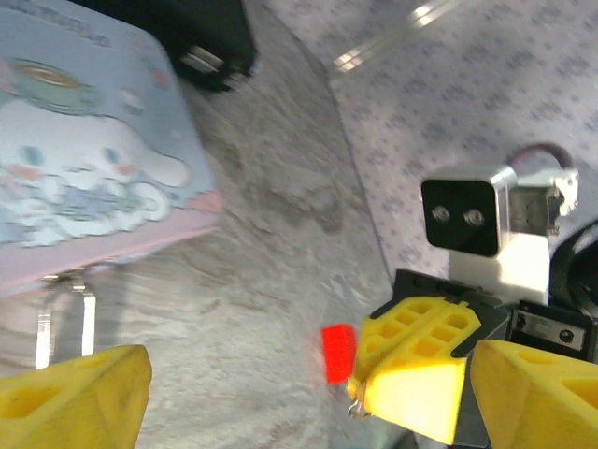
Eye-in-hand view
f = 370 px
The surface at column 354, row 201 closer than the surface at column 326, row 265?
no
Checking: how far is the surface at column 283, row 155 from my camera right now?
approx. 49.9 centimeters
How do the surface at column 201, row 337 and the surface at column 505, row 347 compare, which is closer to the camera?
the surface at column 505, row 347
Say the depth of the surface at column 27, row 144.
approx. 14.0 centimeters
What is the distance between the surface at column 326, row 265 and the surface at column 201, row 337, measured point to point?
approx. 24.5 centimeters
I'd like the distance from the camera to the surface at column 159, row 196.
approx. 18.8 centimeters
